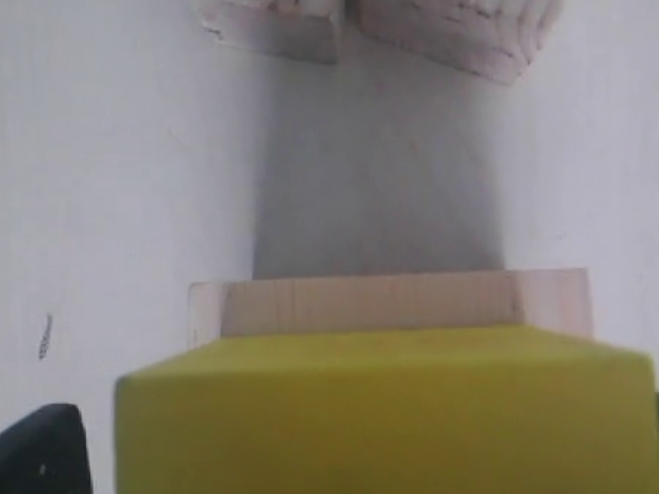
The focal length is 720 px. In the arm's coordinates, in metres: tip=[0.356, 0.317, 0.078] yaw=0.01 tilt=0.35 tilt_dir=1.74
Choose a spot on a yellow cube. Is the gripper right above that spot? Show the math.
Yellow cube: pixel (462, 477)
Where the gripper would land: (358, 452)
Offset right in the image ≈ 0.013 m
Offset up in the image ≈ 0.010 m (measured parallel to the ground, though from here the point appears below the landing spot)
Image right, in the arm's axes = (cos(yaw), sin(yaw)) = (cos(0.01), sin(0.01)) = (1.000, 0.010)
Image up, in the arm's axes = (-sin(yaw), cos(yaw)) = (-0.010, 1.000)
Move = offset right × image right + offset up × image up = 0.013 × (1.000, 0.010) + 0.010 × (-0.010, 1.000) = (0.013, 0.010) m
Target = tip + move = (0.356, 0.317) + (0.013, 0.010) = (0.369, 0.327) m
Length of the move = √(0.013² + 0.010²) = 0.016 m
Lined up (within 0.02 m)? 0.016 < 0.02, so yes
